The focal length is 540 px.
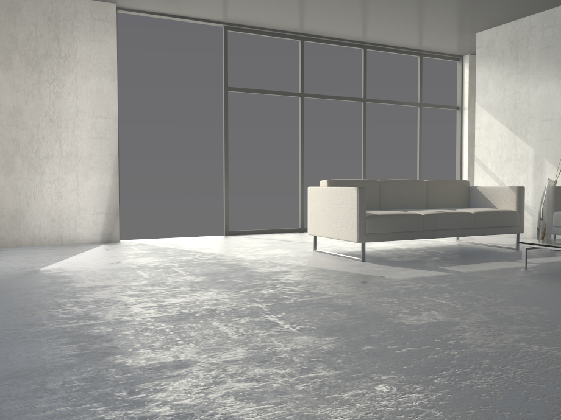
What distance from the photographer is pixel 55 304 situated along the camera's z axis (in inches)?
109

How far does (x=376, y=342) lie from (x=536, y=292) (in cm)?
144

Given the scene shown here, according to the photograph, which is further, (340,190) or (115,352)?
(340,190)

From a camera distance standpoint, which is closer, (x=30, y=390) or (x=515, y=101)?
(x=30, y=390)

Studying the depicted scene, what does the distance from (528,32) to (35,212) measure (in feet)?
18.5

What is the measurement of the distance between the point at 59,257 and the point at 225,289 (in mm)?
2058

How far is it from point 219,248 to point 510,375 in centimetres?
367

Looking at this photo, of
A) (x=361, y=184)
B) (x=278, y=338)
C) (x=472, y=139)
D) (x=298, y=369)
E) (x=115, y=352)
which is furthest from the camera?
(x=472, y=139)

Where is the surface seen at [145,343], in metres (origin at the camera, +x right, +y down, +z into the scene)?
(-0.52, 0.51, 2.08)

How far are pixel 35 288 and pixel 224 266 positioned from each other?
1.33 m

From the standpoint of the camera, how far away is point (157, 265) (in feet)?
13.4

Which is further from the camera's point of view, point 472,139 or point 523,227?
point 472,139

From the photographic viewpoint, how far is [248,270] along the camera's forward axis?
384 cm

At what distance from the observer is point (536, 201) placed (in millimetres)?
6023

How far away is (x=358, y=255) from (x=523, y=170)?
2716 millimetres

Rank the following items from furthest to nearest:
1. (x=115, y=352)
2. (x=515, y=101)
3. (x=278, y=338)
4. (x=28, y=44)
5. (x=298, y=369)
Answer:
1. (x=515, y=101)
2. (x=28, y=44)
3. (x=278, y=338)
4. (x=115, y=352)
5. (x=298, y=369)

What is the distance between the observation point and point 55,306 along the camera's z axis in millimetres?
2720

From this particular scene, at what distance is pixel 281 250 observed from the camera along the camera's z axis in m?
5.01

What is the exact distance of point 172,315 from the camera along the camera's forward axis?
2.53 m

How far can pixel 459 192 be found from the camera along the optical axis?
546 centimetres

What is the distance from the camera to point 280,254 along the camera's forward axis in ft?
15.6

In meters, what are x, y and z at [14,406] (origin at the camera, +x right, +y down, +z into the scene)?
(-0.73, 0.54, 1.50)

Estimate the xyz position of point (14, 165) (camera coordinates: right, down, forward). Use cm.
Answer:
(-258, -43, 526)
